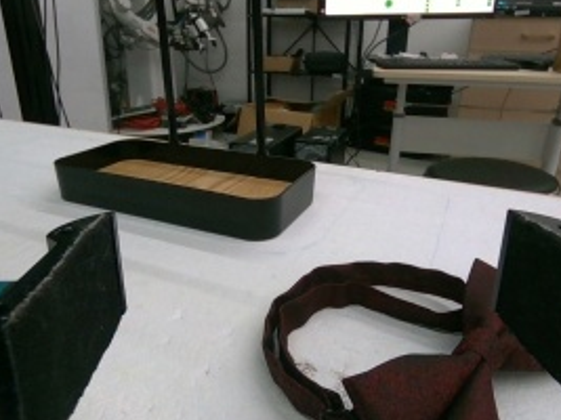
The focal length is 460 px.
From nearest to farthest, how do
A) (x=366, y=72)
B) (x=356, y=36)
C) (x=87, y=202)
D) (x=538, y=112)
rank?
(x=87, y=202) < (x=538, y=112) < (x=366, y=72) < (x=356, y=36)

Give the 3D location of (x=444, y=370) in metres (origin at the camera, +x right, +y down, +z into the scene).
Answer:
(0.055, 0.054, 0.154)

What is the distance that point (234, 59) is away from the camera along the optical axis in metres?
3.33

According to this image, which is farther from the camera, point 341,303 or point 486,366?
point 341,303

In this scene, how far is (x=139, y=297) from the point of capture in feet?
0.78

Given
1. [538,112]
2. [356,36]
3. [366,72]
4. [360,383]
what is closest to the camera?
[360,383]

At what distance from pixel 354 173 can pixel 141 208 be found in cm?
20.5

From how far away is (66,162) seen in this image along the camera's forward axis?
37.2 centimetres

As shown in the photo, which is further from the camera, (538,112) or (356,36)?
(356,36)

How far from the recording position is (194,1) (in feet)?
8.98

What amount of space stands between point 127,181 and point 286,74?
112.01 inches

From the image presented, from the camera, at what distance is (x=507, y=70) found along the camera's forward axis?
1.43 m

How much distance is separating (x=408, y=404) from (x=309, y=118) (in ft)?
8.14

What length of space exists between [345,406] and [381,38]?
309.5 cm

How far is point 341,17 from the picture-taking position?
1672mm

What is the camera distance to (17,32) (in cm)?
128.7

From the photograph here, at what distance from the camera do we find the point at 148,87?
300.0 cm

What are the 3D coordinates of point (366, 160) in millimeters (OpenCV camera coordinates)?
(493, -284, 2668)

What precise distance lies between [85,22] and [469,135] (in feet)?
6.16

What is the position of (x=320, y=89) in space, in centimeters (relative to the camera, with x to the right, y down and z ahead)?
(26.1, -80.4, 306.9)

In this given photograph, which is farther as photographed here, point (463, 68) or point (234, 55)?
point (234, 55)

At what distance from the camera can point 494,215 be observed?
1.146 feet

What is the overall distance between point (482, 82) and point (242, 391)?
4.506 feet
